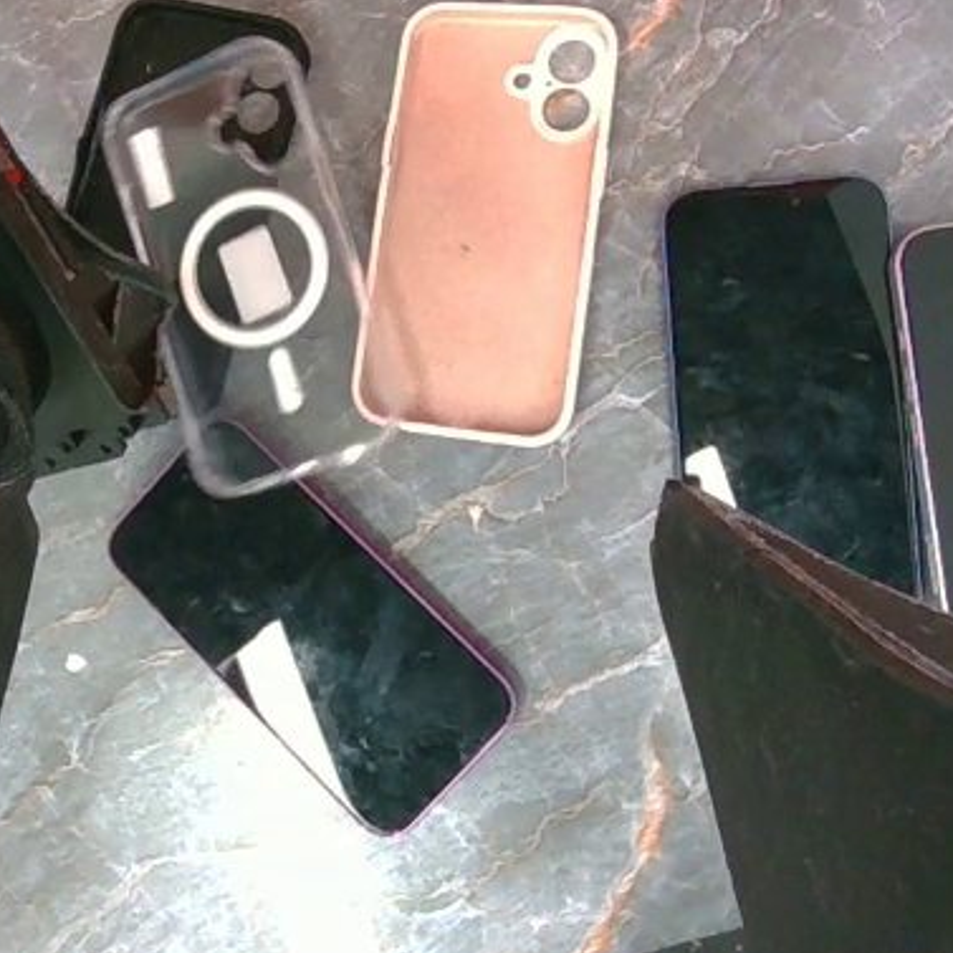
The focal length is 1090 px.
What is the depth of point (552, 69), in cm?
38.2
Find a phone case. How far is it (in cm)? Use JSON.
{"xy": [504, 69], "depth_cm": 38.5}
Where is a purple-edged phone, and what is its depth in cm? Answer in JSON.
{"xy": [370, 686], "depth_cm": 36.9}
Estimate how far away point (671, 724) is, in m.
0.35
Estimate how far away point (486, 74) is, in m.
0.39
